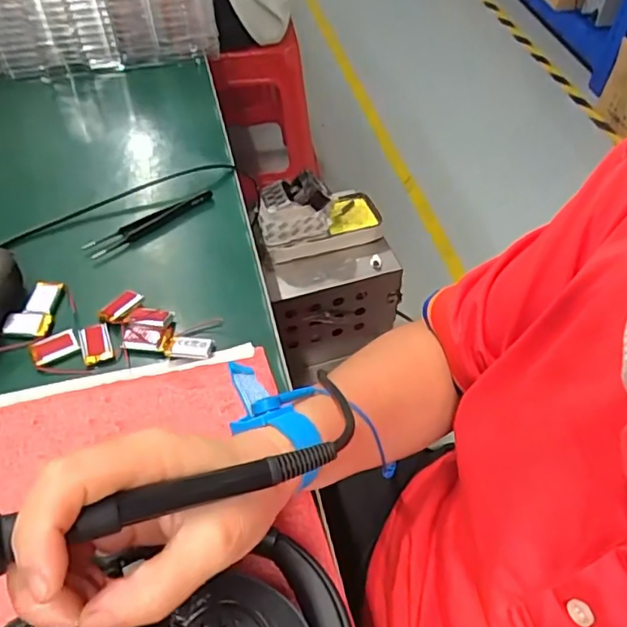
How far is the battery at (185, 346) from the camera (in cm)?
41.1
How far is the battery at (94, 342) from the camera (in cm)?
41.0
